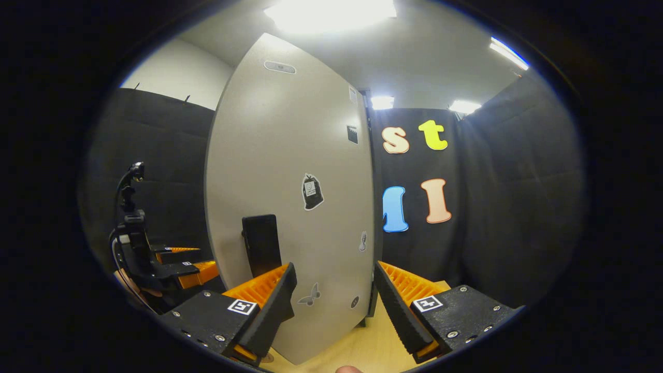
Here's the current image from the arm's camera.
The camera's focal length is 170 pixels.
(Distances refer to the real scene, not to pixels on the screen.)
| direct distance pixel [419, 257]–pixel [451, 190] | 50.8 centimeters |
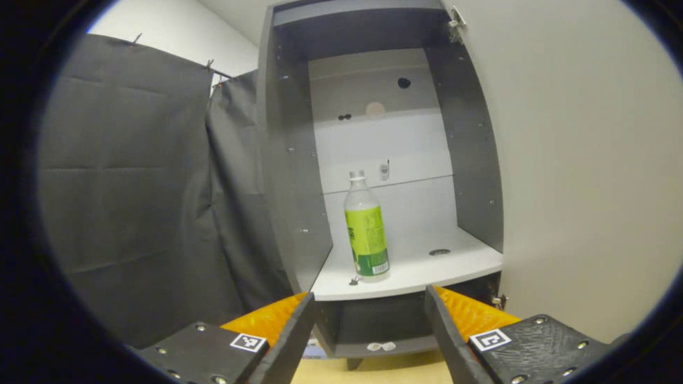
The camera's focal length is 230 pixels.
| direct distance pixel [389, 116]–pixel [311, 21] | 37.5 centimeters |
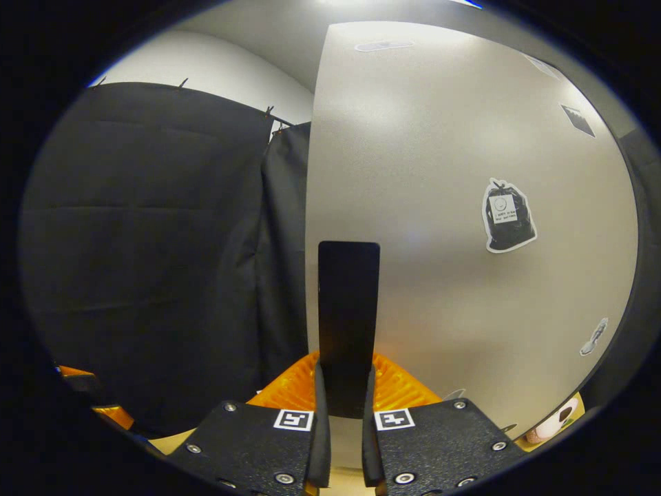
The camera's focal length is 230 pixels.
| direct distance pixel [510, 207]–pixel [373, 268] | 12.8 centimeters |
